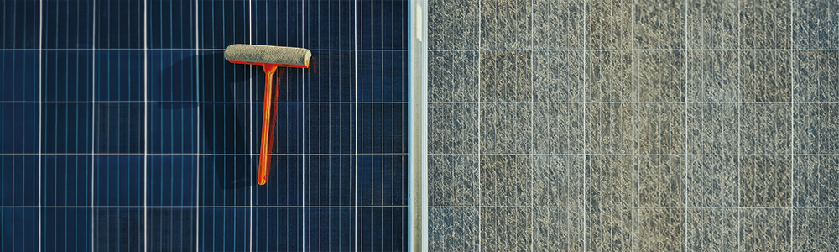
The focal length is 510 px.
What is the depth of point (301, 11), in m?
1.58
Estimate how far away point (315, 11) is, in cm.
157.8
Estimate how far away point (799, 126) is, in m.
1.15
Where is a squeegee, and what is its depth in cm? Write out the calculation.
Location: (269, 69)
Edges: (264, 183), (268, 45)
Size in the image = √((268 − 264)² + (183 − 45)²) = 138 px
True size ≈ 40.6 cm
Depth = focal length × true size ÷ size in the image = 510 × 40.6 ÷ 138 = 150.0 cm
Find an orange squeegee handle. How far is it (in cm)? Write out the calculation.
Location: (266, 127)
Edges: (263, 184), (270, 64)
Size in the image = √((270 − 263)² + (184 − 64)²) = 120 px
True size ≈ 36.3 cm
Depth = focal length × true size ÷ size in the image = 510 × 36.3 ÷ 120 = 154.3 cm
